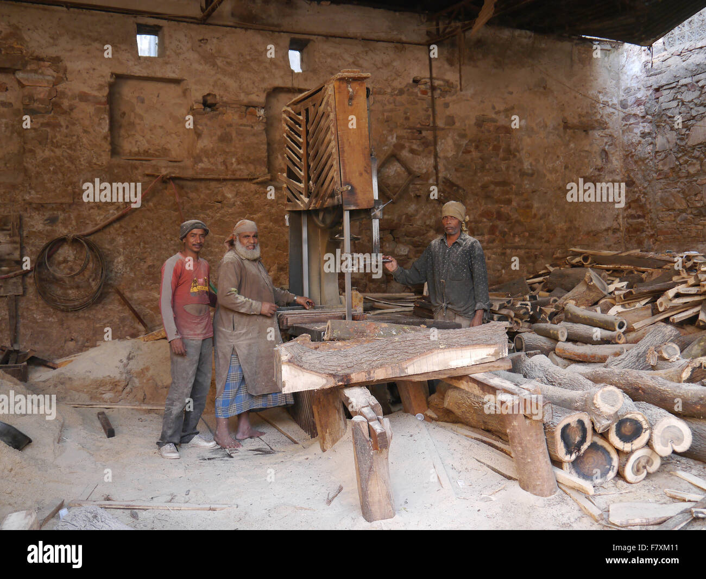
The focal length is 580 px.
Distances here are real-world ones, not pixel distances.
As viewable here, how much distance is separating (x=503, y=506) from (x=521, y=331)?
3.30 metres

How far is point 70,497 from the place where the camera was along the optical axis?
145 inches

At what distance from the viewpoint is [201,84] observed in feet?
24.9

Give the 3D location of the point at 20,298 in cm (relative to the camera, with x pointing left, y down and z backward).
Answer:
(398, 11, -688)

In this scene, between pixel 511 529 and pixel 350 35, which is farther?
pixel 350 35

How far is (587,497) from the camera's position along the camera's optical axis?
3162mm

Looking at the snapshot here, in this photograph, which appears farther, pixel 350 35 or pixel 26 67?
pixel 350 35

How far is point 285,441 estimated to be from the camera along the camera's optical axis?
5047mm

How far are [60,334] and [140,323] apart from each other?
3.03 ft

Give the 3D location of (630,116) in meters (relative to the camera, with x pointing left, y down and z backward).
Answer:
(-4.75, -2.95, -9.84)

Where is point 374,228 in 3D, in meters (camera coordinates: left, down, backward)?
(-0.18, -0.51, -4.78)

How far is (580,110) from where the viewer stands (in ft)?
31.9

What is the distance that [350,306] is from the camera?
4641 mm

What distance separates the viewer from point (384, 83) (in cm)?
861

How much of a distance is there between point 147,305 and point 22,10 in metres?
3.80

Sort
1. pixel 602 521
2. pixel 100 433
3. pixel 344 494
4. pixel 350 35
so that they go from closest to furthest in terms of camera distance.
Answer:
pixel 602 521, pixel 344 494, pixel 100 433, pixel 350 35

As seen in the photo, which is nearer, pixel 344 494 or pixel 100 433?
pixel 344 494

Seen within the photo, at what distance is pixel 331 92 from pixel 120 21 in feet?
13.9

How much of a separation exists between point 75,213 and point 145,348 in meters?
1.91

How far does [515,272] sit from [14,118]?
7.40 m

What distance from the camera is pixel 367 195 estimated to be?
4477 millimetres

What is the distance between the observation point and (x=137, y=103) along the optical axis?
7.53 meters

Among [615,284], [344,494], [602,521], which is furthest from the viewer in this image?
[615,284]
